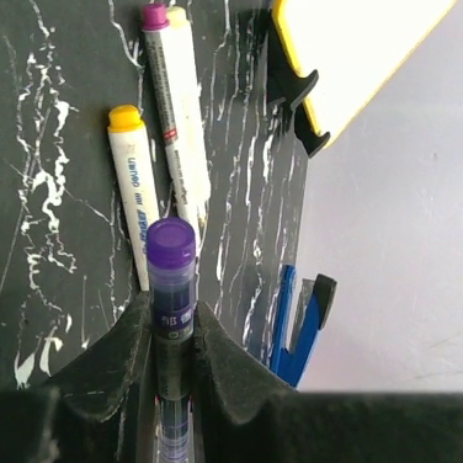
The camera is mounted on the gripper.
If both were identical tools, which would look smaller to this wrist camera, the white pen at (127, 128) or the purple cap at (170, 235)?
the white pen

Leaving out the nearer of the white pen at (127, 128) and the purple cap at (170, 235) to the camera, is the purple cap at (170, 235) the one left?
no

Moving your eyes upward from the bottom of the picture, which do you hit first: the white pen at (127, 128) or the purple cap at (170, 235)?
the purple cap

